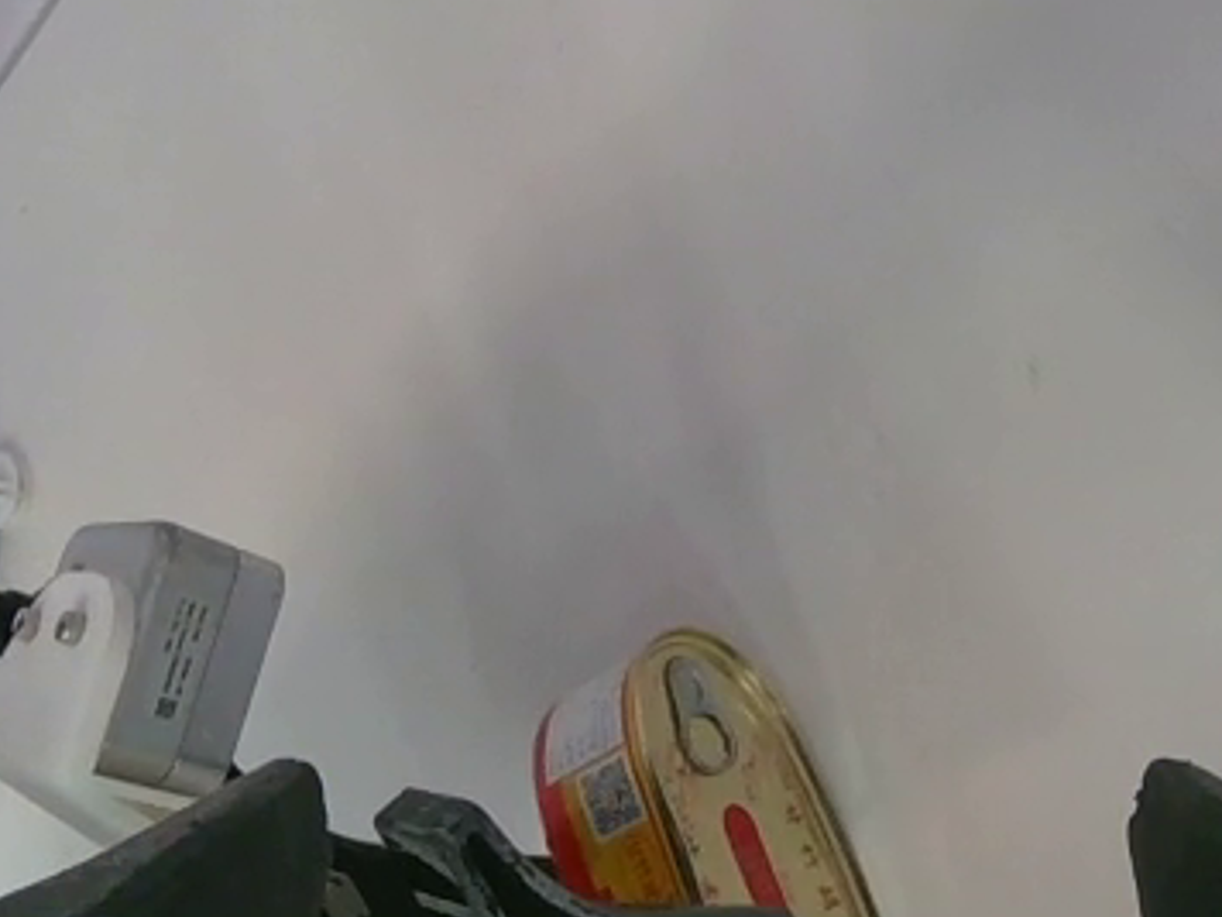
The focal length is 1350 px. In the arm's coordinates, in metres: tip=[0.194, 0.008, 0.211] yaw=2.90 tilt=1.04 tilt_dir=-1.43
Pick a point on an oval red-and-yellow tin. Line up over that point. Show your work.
Oval red-and-yellow tin: pixel (674, 777)
Spot straight below the gripper: (1182, 723)
Offset right in the image ≈ -0.107 m
Offset up in the image ≈ -0.013 m
Image right, in the arm's axes = (cos(yaw), sin(yaw)) = (cos(2.90), sin(2.90)) = (-0.971, 0.239)
Image up, in the arm's axes = (-sin(yaw), cos(yaw)) = (-0.239, -0.971)
Move = offset right × image right + offset up × image up = -0.107 × (-0.971, 0.239) + (-0.013) × (-0.239, -0.971) = (0.107, -0.013) m
Target = tip + move = (0.194, 0.008) + (0.107, -0.013) = (0.301, -0.005) m
Length of the move = √(0.107² + (-0.013)²) = 0.108 m
Lined up already (within 0.02 m)? 0.108 ≥ 0.02, so no
